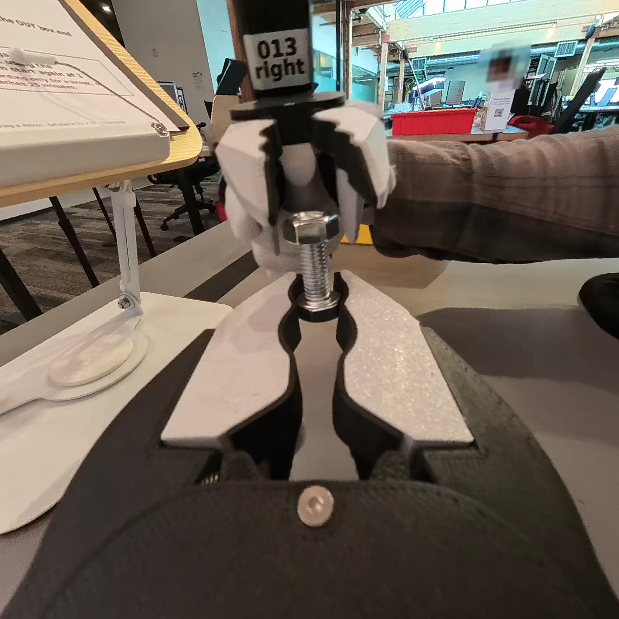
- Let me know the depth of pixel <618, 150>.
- roughly 8.4 inches
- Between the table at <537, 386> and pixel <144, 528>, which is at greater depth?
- the table at <537, 386>
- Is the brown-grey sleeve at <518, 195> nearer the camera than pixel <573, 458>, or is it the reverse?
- pixel <573, 458>
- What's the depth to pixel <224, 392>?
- roughly 2.9 inches
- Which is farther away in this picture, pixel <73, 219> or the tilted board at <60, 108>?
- pixel <73, 219>
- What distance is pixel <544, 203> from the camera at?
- roughly 8.4 inches
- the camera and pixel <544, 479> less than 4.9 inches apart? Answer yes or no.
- yes
